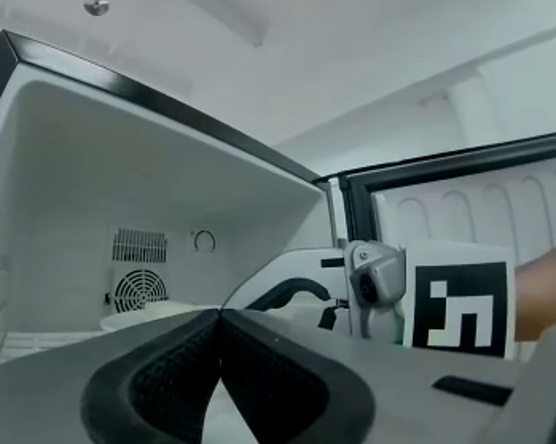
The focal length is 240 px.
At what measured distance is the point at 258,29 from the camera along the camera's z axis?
2619 millimetres

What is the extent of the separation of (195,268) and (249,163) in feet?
0.80

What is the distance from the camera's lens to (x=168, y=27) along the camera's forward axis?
7.397 feet

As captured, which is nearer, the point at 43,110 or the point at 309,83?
the point at 43,110

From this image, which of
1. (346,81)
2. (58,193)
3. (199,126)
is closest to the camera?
(199,126)

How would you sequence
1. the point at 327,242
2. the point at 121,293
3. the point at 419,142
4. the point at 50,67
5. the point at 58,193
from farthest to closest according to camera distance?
the point at 419,142, the point at 327,242, the point at 121,293, the point at 58,193, the point at 50,67

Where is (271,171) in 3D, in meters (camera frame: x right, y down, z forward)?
(-0.006, -0.057, 0.268)

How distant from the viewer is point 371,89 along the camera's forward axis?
85.78 inches

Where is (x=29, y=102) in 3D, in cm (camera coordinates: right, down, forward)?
(-15.5, -7.6, 9.0)

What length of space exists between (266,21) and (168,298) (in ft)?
11.24

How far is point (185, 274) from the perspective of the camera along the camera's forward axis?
382 millimetres

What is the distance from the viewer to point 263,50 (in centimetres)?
284.1

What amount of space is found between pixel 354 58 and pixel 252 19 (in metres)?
1.39

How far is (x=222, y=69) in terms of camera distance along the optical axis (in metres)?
3.13

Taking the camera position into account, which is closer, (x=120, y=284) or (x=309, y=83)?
(x=120, y=284)

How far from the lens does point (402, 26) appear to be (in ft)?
6.21

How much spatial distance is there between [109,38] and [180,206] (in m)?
3.61

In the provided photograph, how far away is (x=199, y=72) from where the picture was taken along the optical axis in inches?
121.26

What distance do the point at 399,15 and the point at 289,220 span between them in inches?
110.44

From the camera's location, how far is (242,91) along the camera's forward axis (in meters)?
3.06

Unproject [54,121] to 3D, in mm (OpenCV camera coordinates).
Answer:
(-161, -73, 119)

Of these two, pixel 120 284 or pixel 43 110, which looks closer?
pixel 43 110

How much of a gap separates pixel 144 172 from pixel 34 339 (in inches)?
9.47
